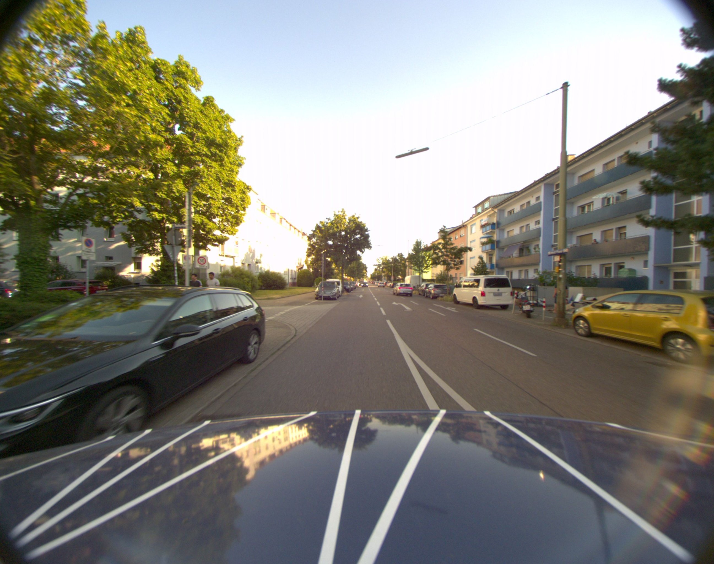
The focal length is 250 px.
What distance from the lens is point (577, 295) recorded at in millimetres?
13273

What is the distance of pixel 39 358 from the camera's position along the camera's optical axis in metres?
2.40

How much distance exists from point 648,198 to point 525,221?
26.4 meters

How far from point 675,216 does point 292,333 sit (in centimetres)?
2459

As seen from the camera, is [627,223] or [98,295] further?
[627,223]

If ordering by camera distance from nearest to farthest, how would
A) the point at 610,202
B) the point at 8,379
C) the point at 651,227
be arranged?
1. the point at 8,379
2. the point at 651,227
3. the point at 610,202

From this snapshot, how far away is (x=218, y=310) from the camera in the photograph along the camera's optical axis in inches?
157

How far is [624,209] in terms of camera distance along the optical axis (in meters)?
17.9

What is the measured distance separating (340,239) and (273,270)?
1568 cm

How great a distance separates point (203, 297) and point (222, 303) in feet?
1.19

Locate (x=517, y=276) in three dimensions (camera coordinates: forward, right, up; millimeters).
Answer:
(32358, 20541, 1042)

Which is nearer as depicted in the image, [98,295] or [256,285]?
[98,295]

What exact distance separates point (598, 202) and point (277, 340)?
27916 millimetres

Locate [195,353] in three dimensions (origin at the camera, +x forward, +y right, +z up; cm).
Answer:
(324, -211, -89)

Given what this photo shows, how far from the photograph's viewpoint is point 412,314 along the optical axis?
12.3 metres

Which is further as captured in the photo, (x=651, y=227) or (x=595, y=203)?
(x=595, y=203)

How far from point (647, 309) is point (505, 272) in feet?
108

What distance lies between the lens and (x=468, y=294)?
52.6 feet

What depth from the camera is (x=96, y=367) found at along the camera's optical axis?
2226mm

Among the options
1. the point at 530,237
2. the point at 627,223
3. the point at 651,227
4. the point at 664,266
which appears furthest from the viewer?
the point at 530,237

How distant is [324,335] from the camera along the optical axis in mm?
7815

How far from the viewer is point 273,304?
1660 centimetres

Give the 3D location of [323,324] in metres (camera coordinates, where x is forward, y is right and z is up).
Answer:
(9.55, -1.31, -1.50)
